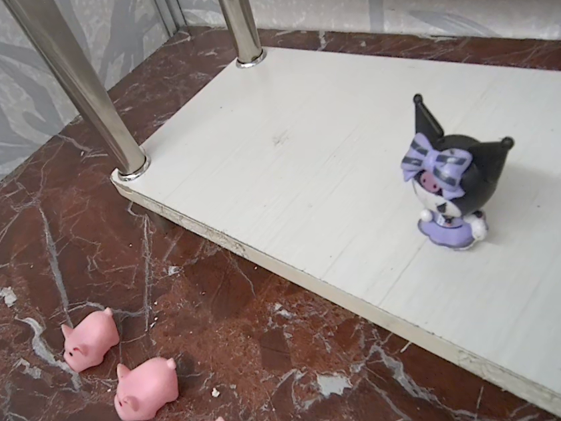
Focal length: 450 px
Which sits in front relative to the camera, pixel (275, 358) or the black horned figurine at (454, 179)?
Closer: the black horned figurine at (454, 179)
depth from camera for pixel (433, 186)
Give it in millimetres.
I'd say 217 millimetres.
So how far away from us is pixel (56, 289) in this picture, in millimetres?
Estimated at 408 millimetres.
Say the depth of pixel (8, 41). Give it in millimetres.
It's 646 millimetres away.
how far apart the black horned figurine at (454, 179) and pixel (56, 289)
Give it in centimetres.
Somewhere around 36.2 centimetres.
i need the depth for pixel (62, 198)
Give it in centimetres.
51.7 centimetres.
